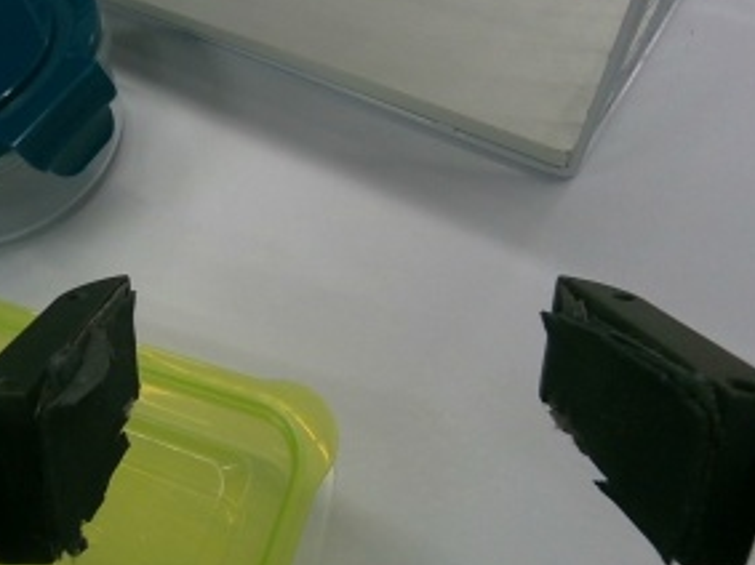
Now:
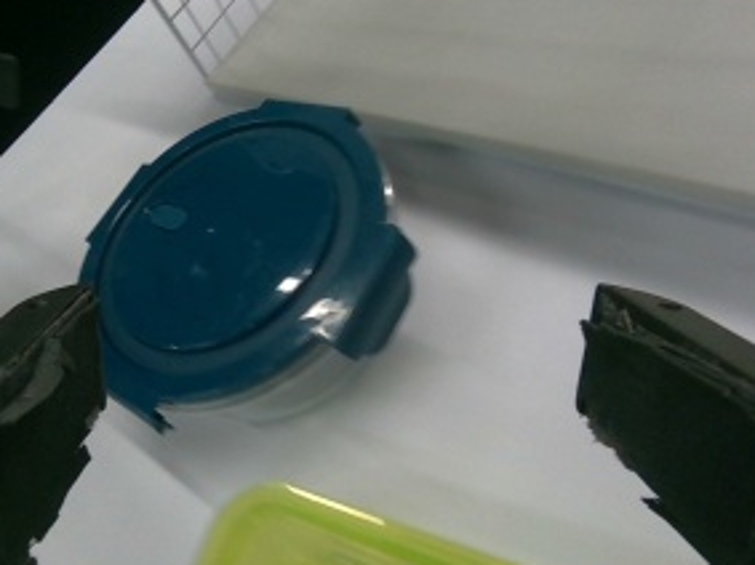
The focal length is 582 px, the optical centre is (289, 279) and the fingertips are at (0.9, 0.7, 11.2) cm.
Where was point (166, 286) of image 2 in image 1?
out of view
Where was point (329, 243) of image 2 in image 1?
[36, 71]
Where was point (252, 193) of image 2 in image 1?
out of view
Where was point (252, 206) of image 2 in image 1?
out of view
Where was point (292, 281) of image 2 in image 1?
out of view
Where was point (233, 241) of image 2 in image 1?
out of view
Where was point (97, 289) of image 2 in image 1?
out of view
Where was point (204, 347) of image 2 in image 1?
out of view
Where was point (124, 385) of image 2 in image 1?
out of view
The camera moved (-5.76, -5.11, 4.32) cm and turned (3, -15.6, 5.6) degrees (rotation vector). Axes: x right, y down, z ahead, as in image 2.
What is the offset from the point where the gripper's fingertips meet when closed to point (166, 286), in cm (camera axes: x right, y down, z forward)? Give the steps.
In image 1: out of view, so can't triangulate
Estimated depth ≈ 23.9 cm
Right of the camera = (x − centre x) × depth / focal length = (166 − 289) × 23.9 / 582 = -5.1 cm
Down from the camera = (y − centre y) × depth / focal length = (286 − 279) × 23.9 / 582 = 0.3 cm
Offset = (right, down, depth) − fingertips = (-5.1, 0.3, 23.9) − (0.9, 0.7, 11.2) = (-6.0, -0.4, 12.7) cm
Between the fingers? no
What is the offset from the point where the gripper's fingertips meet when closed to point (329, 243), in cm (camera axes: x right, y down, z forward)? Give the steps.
In image 1: (36, 71)
Lens distortion: small
Corrected for the turn = (36, 71) rotated by (-3, 15.6, -5.6) degrees = (195, 135)
Shift in x = 195 − 329 = -134 px
Pixels from centre = 195 − 289 = -94 px
Depth = (focal length × move right − pixels from centre × move ahead) / shift = (582 × (-5.76) − (-94) × 4.32) / (-134) = (-3352.32 − (-406.08)) / (-134) = -2946.24 / (-134) = 22.0 cm
Right of the camera = (x − centre x) × depth / focal length = (329 − 289) × 22.0 / 582 = 1.5 cm
Down from the camera = (y − centre y) × depth / focal length = (243 − 279) × 22.0 / 582 = -1.4 cm
Offset = (right, down, depth) − fingertips = (1.5, -1.4, 22.0) − (0.9, 0.7, 11.2) = (0.6, -2.1, 10.8) cm
Between the fingers? no
